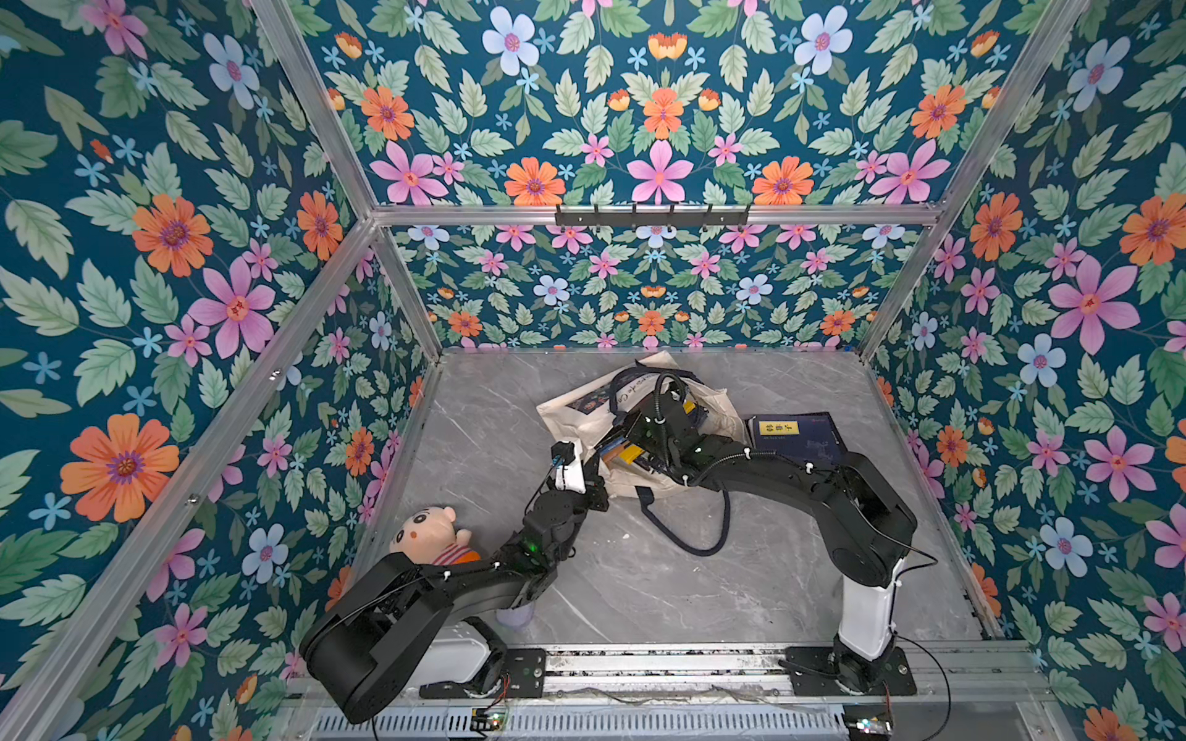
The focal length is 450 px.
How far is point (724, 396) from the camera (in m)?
0.888
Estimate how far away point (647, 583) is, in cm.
84.9
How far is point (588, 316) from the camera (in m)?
1.184
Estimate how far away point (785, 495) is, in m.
0.559
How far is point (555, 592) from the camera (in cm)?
84.2
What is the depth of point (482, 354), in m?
1.245
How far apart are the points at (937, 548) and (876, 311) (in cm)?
58.6
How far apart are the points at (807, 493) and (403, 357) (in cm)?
100.0
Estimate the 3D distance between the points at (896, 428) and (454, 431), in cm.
107.9
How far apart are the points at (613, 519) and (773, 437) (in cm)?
40.1
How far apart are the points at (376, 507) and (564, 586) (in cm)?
47.4
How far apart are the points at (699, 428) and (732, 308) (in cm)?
34.7
